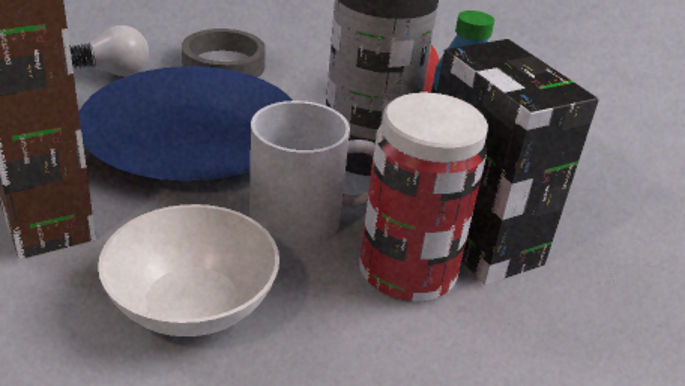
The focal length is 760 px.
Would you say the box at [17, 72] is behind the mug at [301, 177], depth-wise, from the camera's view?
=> nope
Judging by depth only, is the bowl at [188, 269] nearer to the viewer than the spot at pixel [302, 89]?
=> yep
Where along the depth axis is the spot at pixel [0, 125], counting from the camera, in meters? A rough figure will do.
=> around 0.50 m
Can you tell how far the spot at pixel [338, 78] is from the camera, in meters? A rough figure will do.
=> around 0.66 m
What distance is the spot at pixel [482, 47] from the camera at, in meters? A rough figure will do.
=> around 0.58 m
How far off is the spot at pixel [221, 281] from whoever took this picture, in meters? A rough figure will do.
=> around 0.56 m
